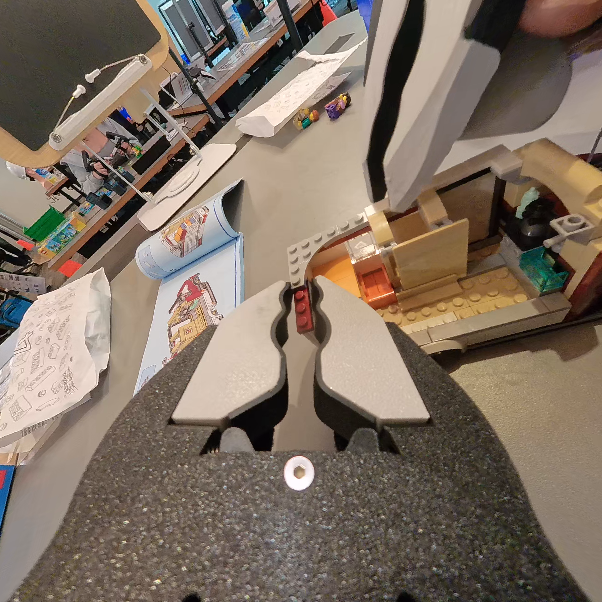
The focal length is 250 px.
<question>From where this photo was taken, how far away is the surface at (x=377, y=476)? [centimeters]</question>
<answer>4.9 cm</answer>
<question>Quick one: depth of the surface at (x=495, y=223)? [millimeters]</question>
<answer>136 mm</answer>
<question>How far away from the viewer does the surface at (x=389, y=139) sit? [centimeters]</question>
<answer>11.9 cm</answer>
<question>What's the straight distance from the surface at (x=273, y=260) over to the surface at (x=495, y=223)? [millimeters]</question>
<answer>178 mm</answer>
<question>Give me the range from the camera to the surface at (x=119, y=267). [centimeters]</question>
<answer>43.7 cm</answer>
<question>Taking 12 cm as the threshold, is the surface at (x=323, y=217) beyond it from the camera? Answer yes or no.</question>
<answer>yes</answer>
